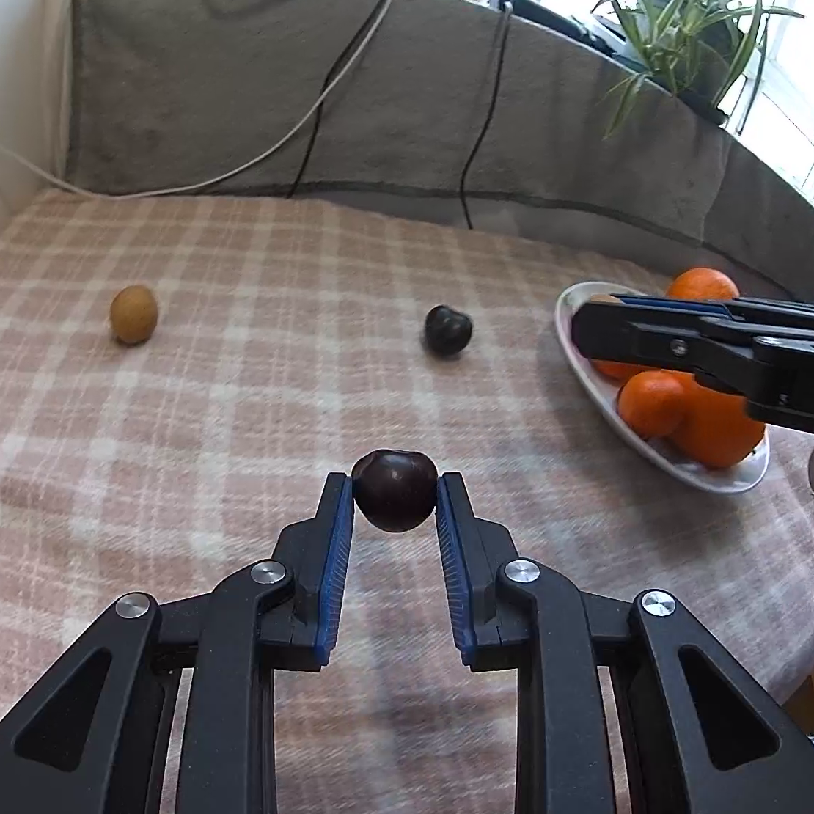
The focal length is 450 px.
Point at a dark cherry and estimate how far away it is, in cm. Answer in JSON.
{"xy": [393, 483], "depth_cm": 11.6}
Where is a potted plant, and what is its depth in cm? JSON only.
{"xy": [690, 42], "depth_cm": 20.8}
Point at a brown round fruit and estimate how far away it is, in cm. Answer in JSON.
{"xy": [136, 308], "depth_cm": 19.5}
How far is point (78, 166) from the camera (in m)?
0.289
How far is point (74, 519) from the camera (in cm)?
13.2
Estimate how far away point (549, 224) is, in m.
0.426
